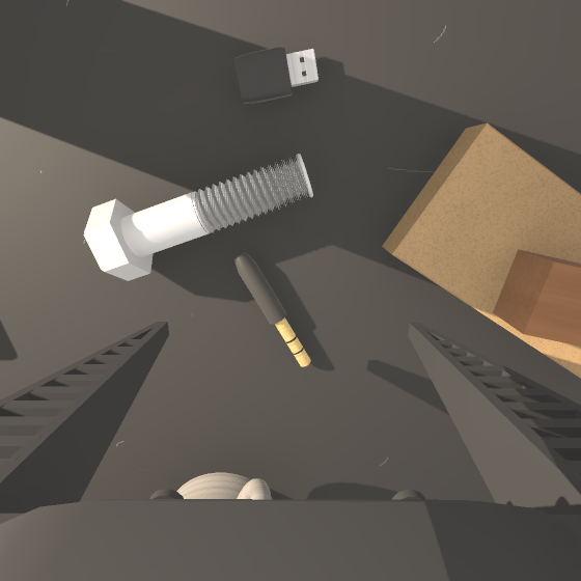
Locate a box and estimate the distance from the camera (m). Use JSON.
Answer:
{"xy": [490, 225], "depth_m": 0.169}

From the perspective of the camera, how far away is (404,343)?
0.21 metres

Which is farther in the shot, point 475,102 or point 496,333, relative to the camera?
point 496,333

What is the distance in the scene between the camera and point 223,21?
0.543ft

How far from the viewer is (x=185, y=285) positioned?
0.656ft

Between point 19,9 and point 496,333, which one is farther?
point 496,333

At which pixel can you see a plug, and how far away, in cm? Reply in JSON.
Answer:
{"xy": [270, 304], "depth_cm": 19.2}

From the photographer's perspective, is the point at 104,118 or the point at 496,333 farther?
the point at 496,333

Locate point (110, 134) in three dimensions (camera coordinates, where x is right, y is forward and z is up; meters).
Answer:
(-0.083, 0.179, 0.072)

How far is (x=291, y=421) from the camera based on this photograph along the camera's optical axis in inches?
8.82

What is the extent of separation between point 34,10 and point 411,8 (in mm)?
159

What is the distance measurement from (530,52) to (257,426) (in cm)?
22.8

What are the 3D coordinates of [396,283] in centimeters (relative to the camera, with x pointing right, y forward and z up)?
(5.5, 20.0, 0.3)

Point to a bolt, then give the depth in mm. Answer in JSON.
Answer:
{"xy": [186, 217], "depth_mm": 165}

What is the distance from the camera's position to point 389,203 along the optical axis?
7.39 inches

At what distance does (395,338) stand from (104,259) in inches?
5.82

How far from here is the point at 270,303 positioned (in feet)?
0.63

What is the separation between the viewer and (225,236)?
0.631 ft

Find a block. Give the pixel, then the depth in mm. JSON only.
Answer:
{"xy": [543, 298], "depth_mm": 153}

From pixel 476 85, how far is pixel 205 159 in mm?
126

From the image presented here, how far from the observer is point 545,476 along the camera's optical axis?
7.2 centimetres
